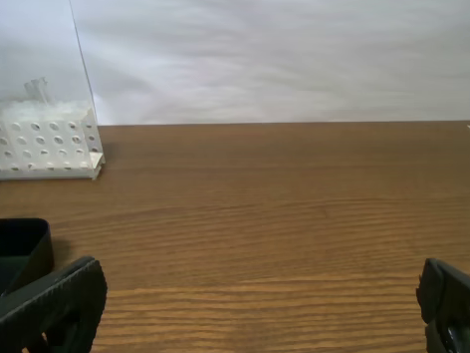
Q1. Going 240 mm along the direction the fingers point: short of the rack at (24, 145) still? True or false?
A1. True.

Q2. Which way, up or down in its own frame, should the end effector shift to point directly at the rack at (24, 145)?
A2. You'd move down.

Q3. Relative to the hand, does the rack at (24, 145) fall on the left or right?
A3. That's left.

